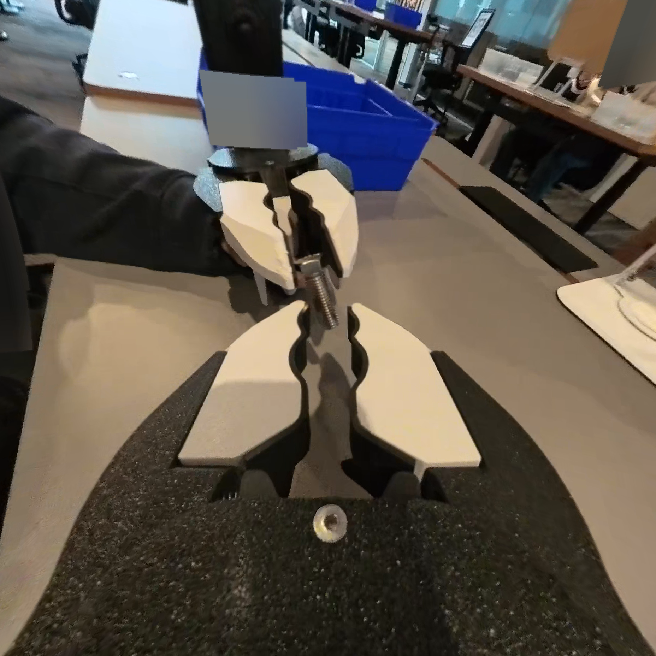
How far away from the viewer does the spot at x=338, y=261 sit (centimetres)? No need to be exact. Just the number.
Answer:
12
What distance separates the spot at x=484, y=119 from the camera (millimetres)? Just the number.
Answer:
2024
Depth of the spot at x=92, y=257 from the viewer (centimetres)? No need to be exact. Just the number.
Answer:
25
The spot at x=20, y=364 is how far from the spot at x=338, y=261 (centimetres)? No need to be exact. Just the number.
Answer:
22
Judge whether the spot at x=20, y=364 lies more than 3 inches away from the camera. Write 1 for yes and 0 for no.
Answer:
1
